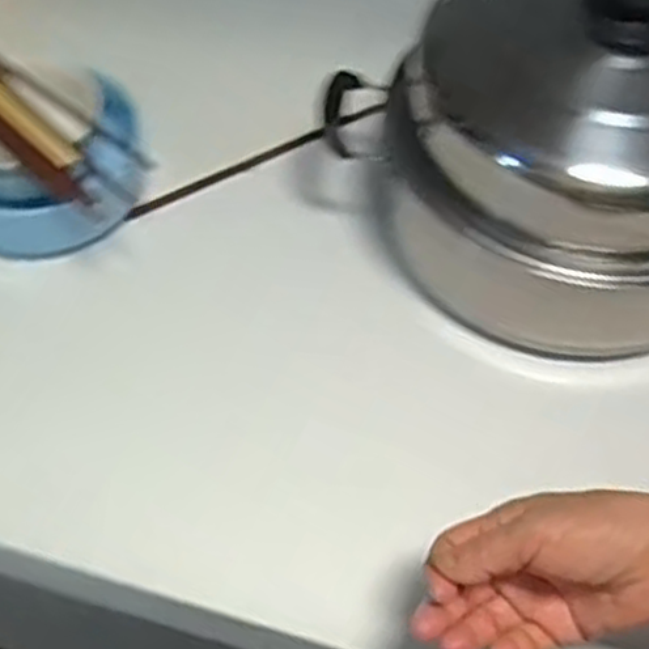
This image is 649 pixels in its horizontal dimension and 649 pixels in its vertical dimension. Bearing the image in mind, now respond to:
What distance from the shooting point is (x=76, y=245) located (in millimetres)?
674

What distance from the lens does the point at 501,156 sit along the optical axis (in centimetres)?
54.8

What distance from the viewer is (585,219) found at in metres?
0.554

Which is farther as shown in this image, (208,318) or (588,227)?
(208,318)

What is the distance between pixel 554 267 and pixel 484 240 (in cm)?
4.4

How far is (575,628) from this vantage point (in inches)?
17.83

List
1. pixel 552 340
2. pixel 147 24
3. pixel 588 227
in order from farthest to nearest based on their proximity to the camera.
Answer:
1. pixel 147 24
2. pixel 552 340
3. pixel 588 227

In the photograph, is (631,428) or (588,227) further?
(631,428)

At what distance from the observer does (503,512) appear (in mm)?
465

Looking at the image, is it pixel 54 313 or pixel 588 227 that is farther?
pixel 54 313

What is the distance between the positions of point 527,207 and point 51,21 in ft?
1.734

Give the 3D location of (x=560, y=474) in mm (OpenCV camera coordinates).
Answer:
(159, 101, 648)

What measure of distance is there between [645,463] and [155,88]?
556 mm

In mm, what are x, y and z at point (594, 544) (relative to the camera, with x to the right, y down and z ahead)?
(119, 98, 424)

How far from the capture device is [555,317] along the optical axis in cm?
62.0

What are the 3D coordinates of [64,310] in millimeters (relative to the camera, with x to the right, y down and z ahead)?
(-183, -10, 667)

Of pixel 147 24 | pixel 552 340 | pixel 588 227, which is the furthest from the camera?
pixel 147 24

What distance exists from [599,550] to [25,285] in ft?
1.404

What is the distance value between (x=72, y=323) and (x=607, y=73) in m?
0.382

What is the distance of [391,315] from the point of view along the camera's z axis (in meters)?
0.655

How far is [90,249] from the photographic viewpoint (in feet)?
2.216

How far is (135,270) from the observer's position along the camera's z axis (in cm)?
67.8

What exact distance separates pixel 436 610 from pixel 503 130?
0.872 ft
